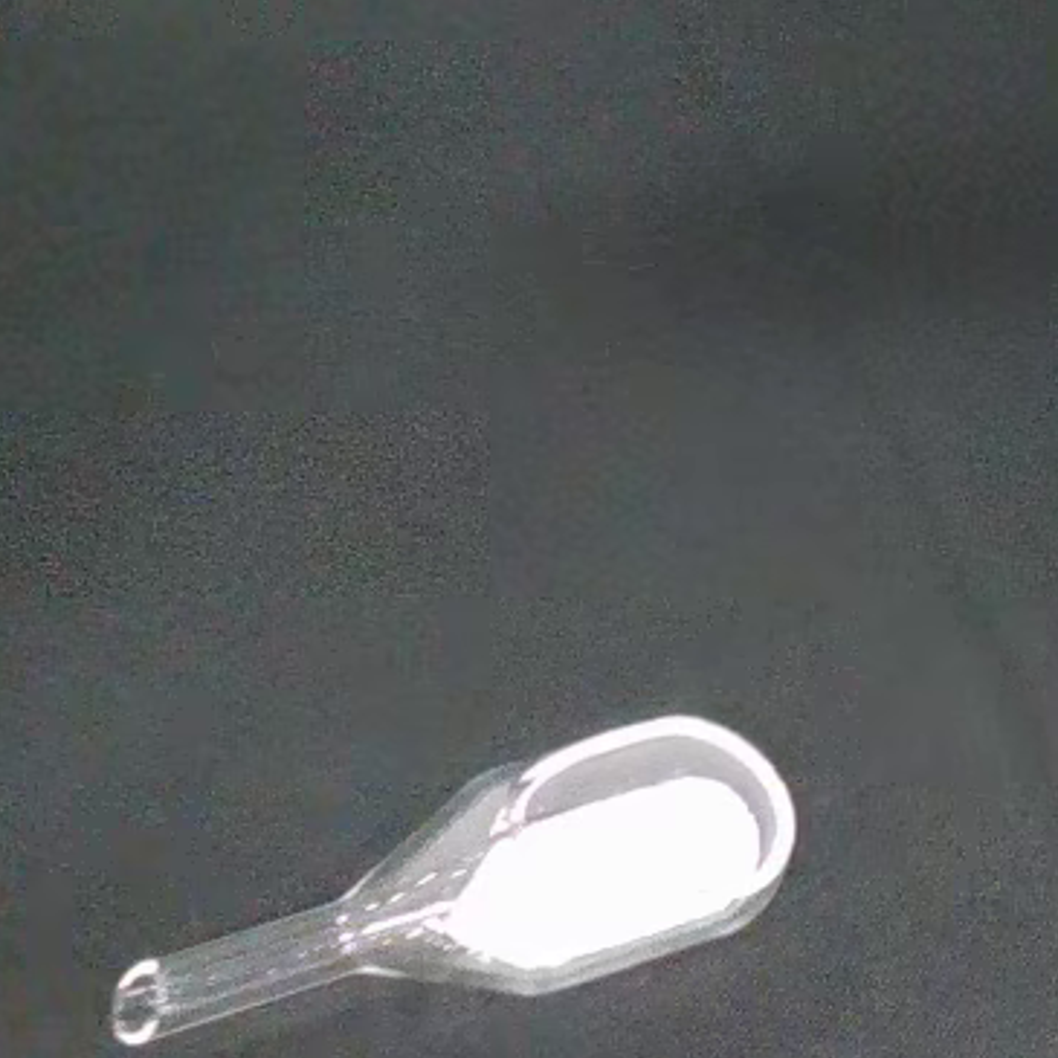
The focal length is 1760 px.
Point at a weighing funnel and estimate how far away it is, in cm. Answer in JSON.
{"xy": [531, 888], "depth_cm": 28.4}
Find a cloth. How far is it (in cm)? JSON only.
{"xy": [1050, 291], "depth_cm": 37.7}
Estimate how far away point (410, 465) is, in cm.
34.4
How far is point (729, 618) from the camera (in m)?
0.325
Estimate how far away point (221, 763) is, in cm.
30.4
